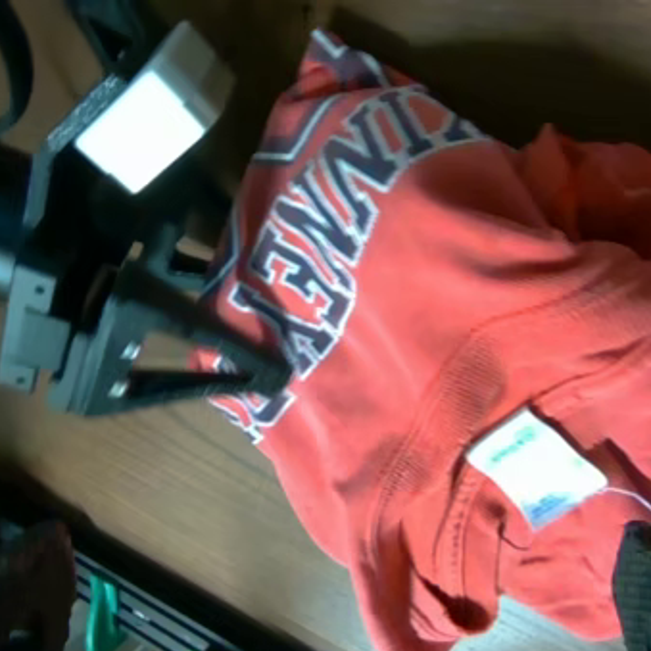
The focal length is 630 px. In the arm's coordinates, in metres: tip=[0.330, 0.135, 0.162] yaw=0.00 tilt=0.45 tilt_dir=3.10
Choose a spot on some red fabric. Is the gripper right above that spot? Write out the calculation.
Red fabric: pixel (563, 290)
Spot straight below the gripper: (507, 325)
Offset right in the image ≈ 0.015 m
Offset up in the image ≈ 0.014 m
Image right, in the arm's axes = (cos(yaw), sin(yaw)) = (cos(0.00), sin(0.00)) = (1.000, 0.000)
Image up, in the arm's axes = (-sin(yaw), cos(yaw)) = (0.000, 1.000)
Move = offset right × image right + offset up × image up = 0.015 × (1.000, 0.000) + 0.014 × (0.000, 1.000) = (0.015, 0.014) m
Goal = tip + move = (0.330, 0.135) + (0.015, 0.014) = (0.345, 0.149) m
Distance to move = √(0.015² + 0.014²) = 0.021 m
Lined up (within 0.02 m)? 0.021 ≥ 0.02, so no
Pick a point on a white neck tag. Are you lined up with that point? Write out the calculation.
White neck tag: pixel (525, 458)
Spot straight below the gripper: (507, 325)
Offset right in the image ≈ 0.011 m
Offset up in the image ≈ -0.042 m
Image right, in the arm's axes = (cos(yaw), sin(yaw)) = (cos(0.00), sin(0.00)) = (1.000, 0.000)
Image up, in the arm's axes = (-sin(yaw), cos(yaw)) = (0.000, 1.000)
Move = offset right × image right + offset up × image up = 0.011 × (1.000, 0.000) + (-0.042) × (0.000, 1.000) = (0.011, -0.042) m
Goal = tip + move = (0.330, 0.135) + (0.011, -0.042) = (0.341, 0.093) m
Distance to move = √(0.011² + (-0.042)²) = 0.043 m
Lined up (within 0.02 m)? 0.043 ≥ 0.02, so no
